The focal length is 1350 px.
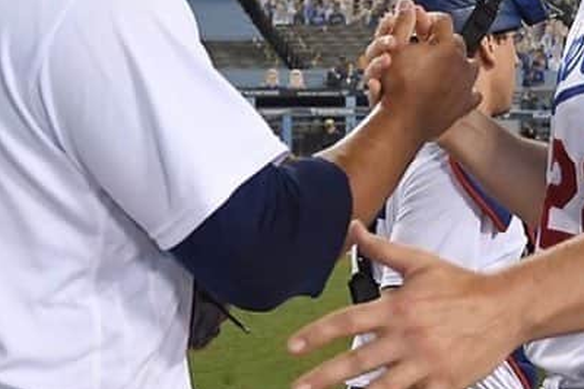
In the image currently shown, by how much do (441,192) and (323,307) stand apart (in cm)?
755

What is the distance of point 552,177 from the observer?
2268 millimetres

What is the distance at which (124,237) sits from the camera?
1984mm

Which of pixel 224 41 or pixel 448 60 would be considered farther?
pixel 224 41

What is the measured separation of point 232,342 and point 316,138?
12985 millimetres

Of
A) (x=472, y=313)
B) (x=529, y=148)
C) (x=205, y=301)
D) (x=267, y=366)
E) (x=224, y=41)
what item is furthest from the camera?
(x=224, y=41)

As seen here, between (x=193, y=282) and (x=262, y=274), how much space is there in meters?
0.25

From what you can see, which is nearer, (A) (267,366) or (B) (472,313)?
(B) (472,313)

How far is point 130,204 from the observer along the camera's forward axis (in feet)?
6.13

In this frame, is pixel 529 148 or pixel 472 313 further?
pixel 529 148

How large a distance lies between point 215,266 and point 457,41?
0.73 m

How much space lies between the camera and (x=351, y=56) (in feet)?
94.3

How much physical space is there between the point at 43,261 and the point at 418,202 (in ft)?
4.73

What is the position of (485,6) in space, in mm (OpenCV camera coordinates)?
(415, -402, 2876)

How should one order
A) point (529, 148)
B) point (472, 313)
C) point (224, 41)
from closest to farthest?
point (472, 313), point (529, 148), point (224, 41)

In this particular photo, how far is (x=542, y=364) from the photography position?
226cm

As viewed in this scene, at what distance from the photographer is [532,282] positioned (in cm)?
156

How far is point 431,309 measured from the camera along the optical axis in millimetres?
1514

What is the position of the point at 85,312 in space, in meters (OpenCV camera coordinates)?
(-0.30, 0.17, 1.97)

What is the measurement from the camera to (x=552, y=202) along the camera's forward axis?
227cm

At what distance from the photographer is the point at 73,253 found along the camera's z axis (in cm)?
195

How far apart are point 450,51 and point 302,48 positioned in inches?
1060

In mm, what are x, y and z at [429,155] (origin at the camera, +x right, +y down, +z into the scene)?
(329, -93, 3222)
